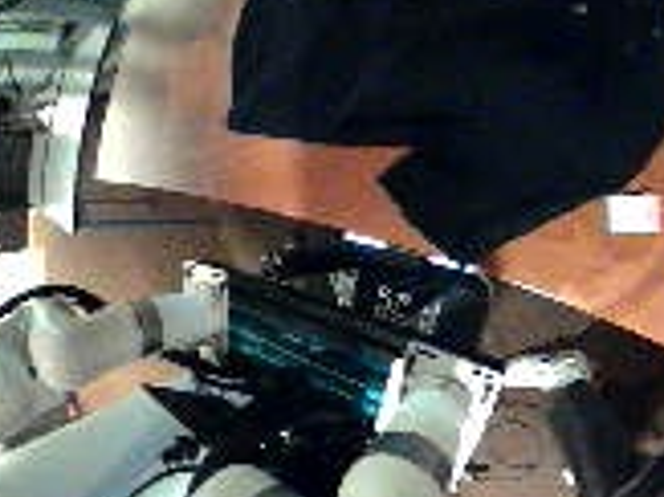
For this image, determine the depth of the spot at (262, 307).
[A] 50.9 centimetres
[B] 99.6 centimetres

[A]

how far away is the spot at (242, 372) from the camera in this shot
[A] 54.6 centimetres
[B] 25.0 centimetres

[A]

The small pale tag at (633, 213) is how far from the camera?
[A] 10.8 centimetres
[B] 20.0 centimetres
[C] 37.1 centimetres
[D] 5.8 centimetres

[B]

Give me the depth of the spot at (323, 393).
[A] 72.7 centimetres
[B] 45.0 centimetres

[B]

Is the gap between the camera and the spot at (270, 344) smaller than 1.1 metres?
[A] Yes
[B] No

[A]

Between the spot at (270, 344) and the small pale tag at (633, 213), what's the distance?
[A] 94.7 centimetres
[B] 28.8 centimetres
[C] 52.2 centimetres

[C]

